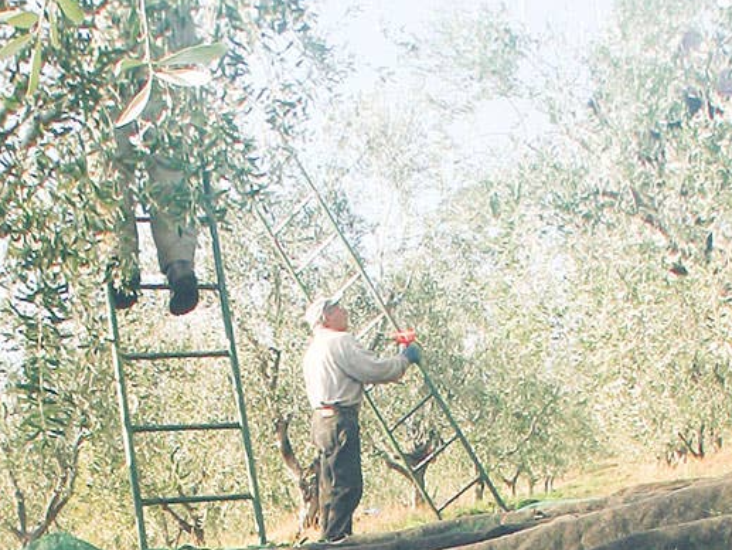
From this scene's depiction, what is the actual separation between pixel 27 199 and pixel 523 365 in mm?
13062

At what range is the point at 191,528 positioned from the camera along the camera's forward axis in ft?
49.8

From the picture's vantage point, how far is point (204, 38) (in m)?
7.35

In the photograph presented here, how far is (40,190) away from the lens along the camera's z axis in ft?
21.7

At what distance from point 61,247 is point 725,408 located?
11537 mm

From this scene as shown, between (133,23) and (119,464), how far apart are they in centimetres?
743

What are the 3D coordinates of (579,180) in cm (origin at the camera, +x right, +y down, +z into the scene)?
(282, -123, 1667)

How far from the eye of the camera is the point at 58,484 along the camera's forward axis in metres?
14.4

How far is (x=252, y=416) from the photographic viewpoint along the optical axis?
58.0 feet

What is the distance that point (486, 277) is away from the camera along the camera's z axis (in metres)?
19.1

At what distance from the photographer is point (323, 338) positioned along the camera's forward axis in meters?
9.68

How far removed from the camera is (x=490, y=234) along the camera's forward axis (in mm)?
19054

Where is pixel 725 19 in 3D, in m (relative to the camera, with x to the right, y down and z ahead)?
(4.36, -3.08, 15.52)

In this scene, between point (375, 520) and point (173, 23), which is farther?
point (375, 520)

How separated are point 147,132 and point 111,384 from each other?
2.78 metres

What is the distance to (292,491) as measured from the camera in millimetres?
18556

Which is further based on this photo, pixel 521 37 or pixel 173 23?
pixel 521 37

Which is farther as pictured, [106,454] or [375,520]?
[375,520]

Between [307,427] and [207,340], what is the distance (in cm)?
191

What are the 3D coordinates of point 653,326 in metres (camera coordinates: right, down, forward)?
(3.53, 0.64, 15.42)

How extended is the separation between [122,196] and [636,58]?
11376 millimetres

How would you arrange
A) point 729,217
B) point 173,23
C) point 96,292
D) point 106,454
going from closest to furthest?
point 173,23 → point 96,292 → point 106,454 → point 729,217

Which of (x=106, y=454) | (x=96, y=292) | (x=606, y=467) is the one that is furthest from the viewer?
(x=606, y=467)
